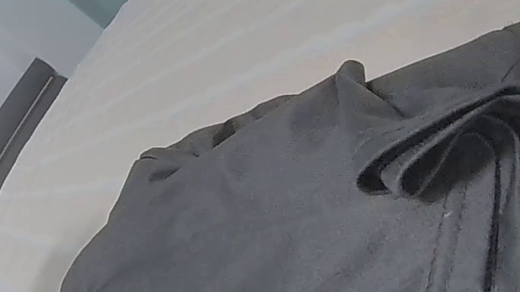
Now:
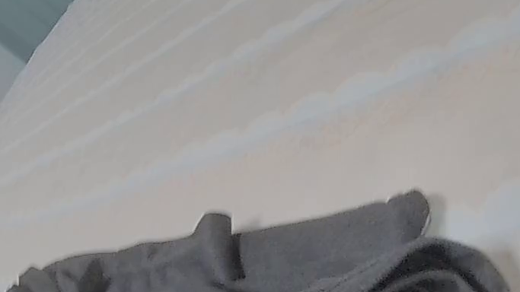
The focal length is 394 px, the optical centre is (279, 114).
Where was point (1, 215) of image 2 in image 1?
[103, 133]
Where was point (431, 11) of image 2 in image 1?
out of view
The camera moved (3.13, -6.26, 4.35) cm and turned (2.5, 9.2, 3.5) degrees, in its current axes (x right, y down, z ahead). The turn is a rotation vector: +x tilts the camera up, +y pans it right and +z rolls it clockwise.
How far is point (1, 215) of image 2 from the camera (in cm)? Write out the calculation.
In image 1: (103, 133)
Lens distortion: too large to triangulate
Depth by eye ~ 42.9 cm
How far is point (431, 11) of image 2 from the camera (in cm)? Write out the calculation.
In image 1: out of view, so can't triangulate
Depth by eye ~ 18.3 cm
